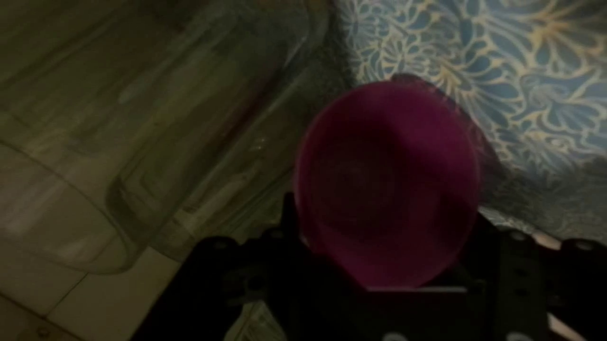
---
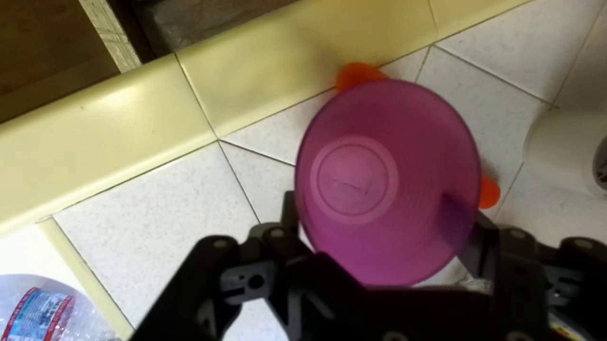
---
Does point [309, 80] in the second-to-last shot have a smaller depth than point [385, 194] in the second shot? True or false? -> False.
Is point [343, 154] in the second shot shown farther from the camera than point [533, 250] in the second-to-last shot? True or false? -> True.
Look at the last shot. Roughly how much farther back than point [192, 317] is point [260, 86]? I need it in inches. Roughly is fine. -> 5
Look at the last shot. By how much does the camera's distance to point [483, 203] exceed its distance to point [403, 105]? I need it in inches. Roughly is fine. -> 4
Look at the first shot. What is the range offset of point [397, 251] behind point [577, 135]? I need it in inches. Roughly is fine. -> 2
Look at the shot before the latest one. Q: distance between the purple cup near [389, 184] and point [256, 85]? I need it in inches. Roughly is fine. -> 3
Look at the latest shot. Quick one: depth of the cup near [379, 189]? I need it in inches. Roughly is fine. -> 7
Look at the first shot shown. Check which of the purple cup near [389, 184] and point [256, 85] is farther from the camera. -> purple cup near [389, 184]
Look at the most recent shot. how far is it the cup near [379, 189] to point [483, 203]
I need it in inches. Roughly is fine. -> 4
